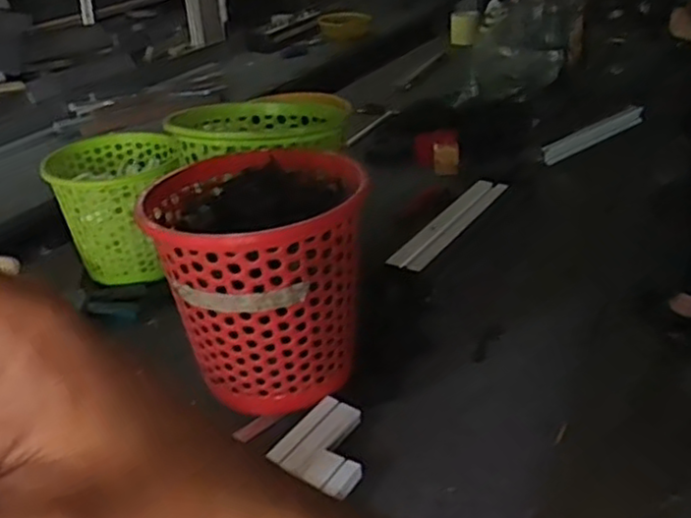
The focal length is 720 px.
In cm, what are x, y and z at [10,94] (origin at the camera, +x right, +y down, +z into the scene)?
(-112.8, -55.2, 242.6)

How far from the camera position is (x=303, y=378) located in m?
0.83

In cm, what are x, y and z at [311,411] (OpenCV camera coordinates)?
(-4.1, 18.1, 85.7)

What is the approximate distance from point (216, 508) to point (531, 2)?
7.576 feet

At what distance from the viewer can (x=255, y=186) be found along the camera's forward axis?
0.81 metres

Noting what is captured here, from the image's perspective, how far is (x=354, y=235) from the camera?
2.598 feet

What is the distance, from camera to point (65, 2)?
8.435ft

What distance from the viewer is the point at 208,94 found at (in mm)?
2722

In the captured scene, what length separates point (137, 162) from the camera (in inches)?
49.61

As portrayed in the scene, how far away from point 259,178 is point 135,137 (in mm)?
537

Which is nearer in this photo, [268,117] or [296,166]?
[296,166]

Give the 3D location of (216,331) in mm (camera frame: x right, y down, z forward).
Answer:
(-141, 79, 787)

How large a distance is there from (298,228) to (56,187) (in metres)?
0.54

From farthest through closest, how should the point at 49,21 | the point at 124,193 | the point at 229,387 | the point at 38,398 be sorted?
the point at 49,21 > the point at 124,193 > the point at 229,387 > the point at 38,398

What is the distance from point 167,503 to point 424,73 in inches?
97.71

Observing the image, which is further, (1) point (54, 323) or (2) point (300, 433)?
(2) point (300, 433)

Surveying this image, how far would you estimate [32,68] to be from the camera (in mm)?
2475

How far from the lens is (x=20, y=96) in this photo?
2456 mm

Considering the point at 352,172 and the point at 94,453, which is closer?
the point at 94,453

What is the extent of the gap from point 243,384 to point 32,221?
1.03m

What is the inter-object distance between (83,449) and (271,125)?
104.5 cm

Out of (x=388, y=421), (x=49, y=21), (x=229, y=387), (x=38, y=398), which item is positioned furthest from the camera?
(x=49, y=21)

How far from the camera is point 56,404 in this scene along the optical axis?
0.563 ft
